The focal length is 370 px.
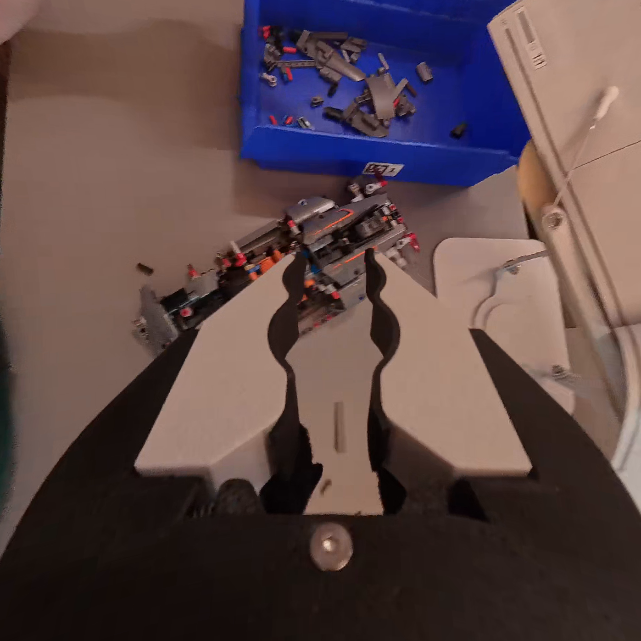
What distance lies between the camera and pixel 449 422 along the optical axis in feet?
0.234

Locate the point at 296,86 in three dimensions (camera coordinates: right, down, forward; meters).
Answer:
(-0.028, -0.281, 0.417)

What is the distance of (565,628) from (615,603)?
11 mm

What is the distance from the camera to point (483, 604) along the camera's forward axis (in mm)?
47

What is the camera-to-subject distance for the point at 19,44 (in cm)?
36.8

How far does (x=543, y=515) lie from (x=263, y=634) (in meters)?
0.043

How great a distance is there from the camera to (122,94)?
0.383 metres

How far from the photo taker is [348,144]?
0.331 metres

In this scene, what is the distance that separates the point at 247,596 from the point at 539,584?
1.42 inches

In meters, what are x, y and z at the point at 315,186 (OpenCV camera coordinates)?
(-0.004, -0.158, 0.414)

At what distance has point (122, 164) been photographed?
0.378 m

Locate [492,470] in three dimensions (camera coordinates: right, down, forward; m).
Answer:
(0.029, 0.025, 0.064)

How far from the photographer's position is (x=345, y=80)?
429mm

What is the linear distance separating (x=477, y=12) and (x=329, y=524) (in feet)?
1.823

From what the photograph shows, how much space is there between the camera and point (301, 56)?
0.420 metres

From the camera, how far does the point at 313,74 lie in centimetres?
42.2

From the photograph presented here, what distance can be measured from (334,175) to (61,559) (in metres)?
0.416

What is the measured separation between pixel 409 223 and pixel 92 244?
33.9 cm
